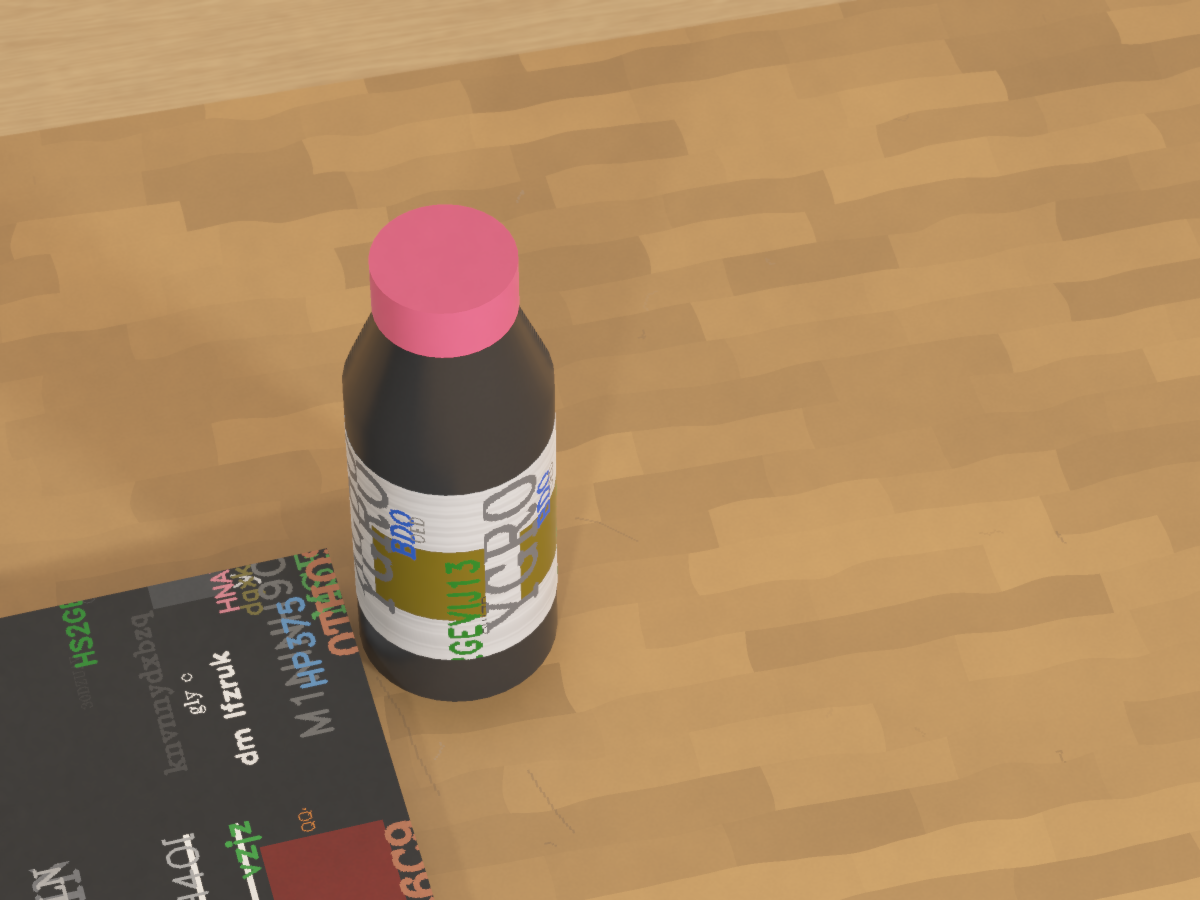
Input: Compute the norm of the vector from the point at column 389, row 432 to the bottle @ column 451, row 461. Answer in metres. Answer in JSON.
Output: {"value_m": 0.014}
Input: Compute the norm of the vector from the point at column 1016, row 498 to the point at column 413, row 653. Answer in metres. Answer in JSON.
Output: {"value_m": 0.147}
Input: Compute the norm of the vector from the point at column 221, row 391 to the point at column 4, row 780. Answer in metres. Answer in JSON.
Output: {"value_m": 0.125}
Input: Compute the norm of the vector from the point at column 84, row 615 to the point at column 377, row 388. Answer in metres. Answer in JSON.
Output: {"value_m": 0.106}
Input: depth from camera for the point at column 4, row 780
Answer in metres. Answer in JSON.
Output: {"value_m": 0.879}
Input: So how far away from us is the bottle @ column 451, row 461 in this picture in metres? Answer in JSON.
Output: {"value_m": 0.844}
